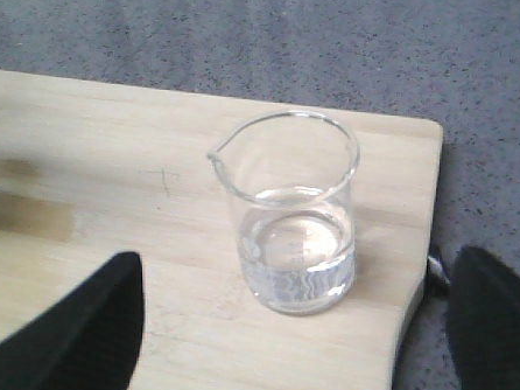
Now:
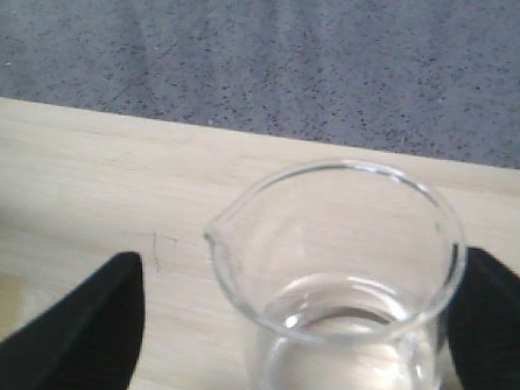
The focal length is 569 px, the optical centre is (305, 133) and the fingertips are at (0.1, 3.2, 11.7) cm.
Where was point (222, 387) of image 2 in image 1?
[217, 263]
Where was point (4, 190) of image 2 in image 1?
[42, 144]
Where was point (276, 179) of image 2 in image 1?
[251, 122]
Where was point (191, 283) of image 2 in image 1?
[193, 202]
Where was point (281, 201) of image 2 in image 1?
[255, 137]
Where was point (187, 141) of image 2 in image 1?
[180, 105]
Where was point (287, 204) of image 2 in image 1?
[259, 140]
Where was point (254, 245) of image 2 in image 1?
[239, 165]
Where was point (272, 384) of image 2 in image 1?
[251, 240]
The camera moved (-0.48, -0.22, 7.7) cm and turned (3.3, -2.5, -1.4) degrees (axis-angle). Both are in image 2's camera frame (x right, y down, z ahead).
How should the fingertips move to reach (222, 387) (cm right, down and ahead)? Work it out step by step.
In image 1: (217, 263)
Lens distortion: small
With the camera's turn undone = (217, 263) rotated by (-3.3, 2.5, 1.4) degrees = (238, 295)
Disparity in y = 295 - 387 = -92 px
Pixels from centre = 295 - 133 = 162 px
Depth = (focal length * move down - pixels from centre * move ahead) / disparity = (569 * (-0.22) - 162 * 7.7) / (-92) = (-125.18 - 1247.4) / (-92) = -1372.58 / (-92) = 14.9 cm
Right of the camera = (x - centre x) * depth / focal length = (222 - 305) * 14.9 / 569 = -2.2 cm
Down from the camera = (y - centre y) * depth / focal length = (387 - 133) * 14.9 / 569 = 6.7 cm
Offset = (right, down, depth) - fingertips = (-2.2, 6.7, 14.9) - (0.1, 3.2, 11.7) = (-2.3, 3.5, 3.2) cm
Between the fingers? no
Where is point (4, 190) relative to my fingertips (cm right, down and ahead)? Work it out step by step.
In image 1: (42, 144)
Lens distortion: small
With the camera's turn undone = (42, 144) rotated by (-3.3, 2.5, 1.4) degrees = (70, 170)
Disparity in x = 70 - 4 = 66 px
Pixels from centre = 70 - 305 = -235 px
Depth = (focal length * move right - pixels from centre * move ahead) / disparity = (569 * (-0.48) - (-235) * 7.7) / 66 = (-273.12 - (-1809.5)) / 66 = 1536.38 / 66 = 23.3 cm
Right of the camera = (x - centre x) * depth / focal length = (4 - 305) * 23.3 / 569 = -12.3 cm
Down from the camera = (y - centre y) * depth / focal length = (190 - 133) * 23.3 / 569 = 2.3 cm
Offset = (right, down, depth) - fingertips = (-12.3, 2.3, 23.3) - (0.1, 3.2, 11.7) = (-12.4, -0.9, 11.6) cm
Between the fingers? no
